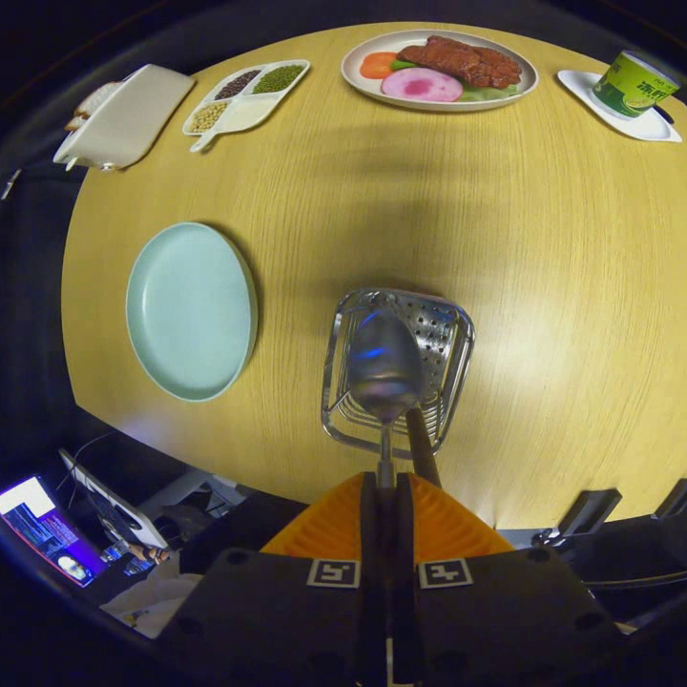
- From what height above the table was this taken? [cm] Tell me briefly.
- The camera is at 25.3 centimeters.
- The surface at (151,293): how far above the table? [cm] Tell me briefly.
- It's 1.6 centimeters up.
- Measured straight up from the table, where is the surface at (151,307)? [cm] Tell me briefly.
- It's 1.5 centimeters up.
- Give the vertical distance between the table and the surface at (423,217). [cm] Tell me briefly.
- Its height is 0.0 centimeters.
